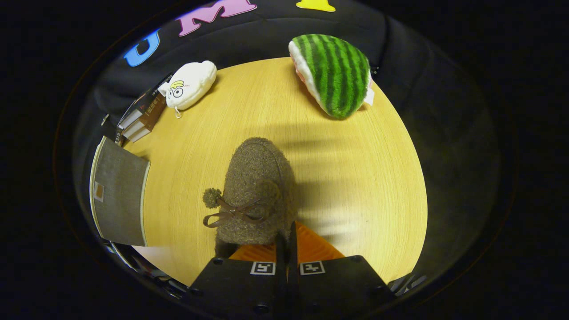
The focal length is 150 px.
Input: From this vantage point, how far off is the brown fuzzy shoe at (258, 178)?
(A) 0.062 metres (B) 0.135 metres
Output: (B) 0.135 metres
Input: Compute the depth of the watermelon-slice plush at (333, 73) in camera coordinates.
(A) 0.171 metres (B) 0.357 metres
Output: (A) 0.171 metres
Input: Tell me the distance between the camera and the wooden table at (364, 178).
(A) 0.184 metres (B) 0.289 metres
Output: (A) 0.184 metres
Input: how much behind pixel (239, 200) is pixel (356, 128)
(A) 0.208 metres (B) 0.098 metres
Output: (B) 0.098 metres
